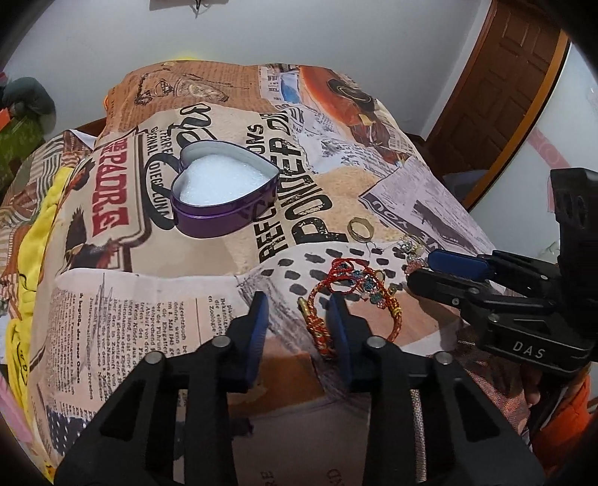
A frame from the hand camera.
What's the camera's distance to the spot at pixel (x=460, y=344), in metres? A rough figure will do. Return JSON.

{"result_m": 0.11}

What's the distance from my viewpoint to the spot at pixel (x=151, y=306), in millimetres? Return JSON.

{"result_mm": 120}

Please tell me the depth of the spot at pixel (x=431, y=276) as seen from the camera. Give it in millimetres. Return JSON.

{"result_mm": 129}

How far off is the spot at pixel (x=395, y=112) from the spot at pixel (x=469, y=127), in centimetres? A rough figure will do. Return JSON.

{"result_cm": 68}

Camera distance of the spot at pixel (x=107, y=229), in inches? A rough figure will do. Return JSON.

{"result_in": 5}

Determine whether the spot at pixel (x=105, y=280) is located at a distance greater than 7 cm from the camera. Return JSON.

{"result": true}

